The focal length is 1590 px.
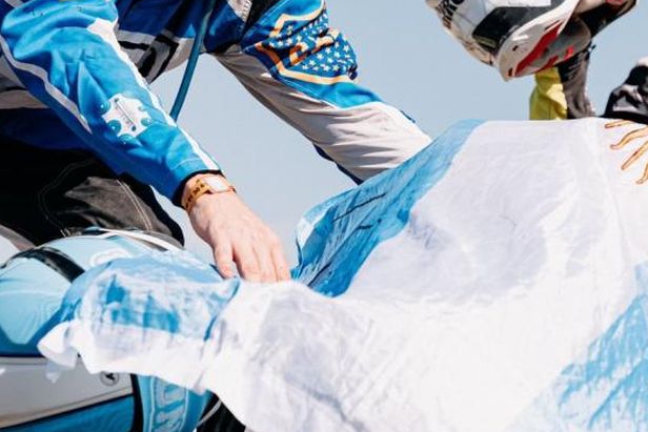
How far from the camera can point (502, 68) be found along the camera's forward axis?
8.81ft

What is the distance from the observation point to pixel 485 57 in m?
2.70

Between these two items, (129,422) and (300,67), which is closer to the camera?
(129,422)

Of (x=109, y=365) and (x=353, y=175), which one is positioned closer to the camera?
(x=109, y=365)

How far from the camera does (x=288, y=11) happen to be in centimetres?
340

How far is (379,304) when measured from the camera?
1.71 meters

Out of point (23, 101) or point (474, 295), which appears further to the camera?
point (23, 101)

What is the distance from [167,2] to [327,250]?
133cm

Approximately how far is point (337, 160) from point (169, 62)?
0.41m

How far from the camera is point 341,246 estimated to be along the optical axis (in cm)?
197

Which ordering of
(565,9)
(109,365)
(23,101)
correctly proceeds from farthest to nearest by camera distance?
1. (23,101)
2. (565,9)
3. (109,365)

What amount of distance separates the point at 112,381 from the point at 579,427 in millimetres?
544

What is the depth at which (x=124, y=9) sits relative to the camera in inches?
124

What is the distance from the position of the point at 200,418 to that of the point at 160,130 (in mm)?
502

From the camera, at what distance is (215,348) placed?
1666 mm

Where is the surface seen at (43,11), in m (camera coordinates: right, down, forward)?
(-0.44, -0.33, 2.51)

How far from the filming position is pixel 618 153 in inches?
75.3

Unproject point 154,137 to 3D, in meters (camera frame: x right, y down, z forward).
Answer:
(-0.24, -0.11, 2.25)

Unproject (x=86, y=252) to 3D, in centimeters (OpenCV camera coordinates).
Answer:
(-28, 4, 192)

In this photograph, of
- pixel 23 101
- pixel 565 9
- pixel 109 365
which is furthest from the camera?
pixel 23 101

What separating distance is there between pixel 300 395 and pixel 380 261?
26 cm

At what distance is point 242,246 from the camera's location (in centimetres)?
192

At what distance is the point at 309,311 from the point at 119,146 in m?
0.68
